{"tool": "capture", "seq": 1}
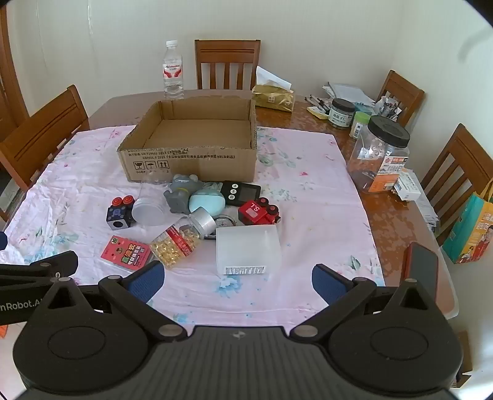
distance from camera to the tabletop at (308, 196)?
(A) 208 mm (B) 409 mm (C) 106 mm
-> B
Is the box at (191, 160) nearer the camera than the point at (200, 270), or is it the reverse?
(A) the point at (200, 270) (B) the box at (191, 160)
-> A
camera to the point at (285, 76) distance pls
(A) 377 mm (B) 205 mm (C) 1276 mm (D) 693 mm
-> C
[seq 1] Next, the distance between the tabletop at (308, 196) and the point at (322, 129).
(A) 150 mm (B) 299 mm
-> B
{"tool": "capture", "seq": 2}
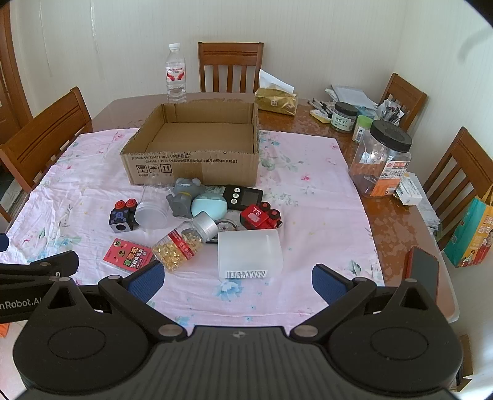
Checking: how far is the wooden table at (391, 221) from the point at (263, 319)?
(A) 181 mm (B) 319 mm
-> B
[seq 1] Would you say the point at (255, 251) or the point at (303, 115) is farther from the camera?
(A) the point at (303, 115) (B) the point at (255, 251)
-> A
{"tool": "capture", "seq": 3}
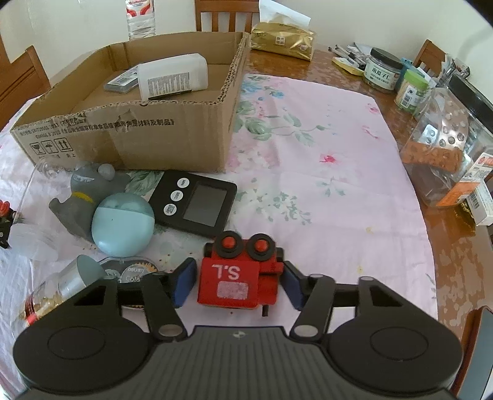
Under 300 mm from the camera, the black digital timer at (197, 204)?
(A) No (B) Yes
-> B
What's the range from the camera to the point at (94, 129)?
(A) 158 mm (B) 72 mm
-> A
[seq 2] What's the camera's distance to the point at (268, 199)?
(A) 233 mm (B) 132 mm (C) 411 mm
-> C
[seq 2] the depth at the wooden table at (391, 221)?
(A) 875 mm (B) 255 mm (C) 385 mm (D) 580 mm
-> C
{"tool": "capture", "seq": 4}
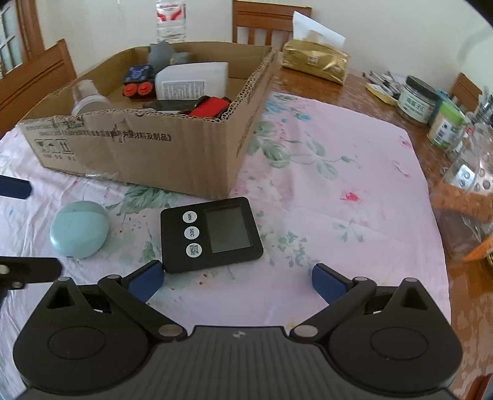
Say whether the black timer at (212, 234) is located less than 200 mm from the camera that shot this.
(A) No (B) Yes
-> B
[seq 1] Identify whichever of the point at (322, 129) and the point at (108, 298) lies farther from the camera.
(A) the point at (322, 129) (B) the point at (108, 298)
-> A
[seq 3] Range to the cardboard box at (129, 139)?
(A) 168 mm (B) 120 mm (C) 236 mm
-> A
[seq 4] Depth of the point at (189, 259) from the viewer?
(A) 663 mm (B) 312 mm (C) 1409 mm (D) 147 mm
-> D
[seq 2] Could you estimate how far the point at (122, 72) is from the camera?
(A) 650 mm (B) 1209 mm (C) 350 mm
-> B
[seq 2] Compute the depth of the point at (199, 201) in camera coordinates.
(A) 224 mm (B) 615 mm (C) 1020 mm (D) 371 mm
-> D
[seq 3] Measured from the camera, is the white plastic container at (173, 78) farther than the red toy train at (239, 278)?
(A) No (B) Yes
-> B
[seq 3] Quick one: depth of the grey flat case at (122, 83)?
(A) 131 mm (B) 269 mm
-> B
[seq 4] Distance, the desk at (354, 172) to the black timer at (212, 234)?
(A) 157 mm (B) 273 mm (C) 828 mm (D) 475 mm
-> A
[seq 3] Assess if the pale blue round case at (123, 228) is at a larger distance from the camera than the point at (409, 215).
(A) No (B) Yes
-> A
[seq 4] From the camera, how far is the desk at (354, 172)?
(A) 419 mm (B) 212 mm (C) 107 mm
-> B
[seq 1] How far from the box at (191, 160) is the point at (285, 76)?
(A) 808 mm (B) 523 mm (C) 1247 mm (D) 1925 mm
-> C
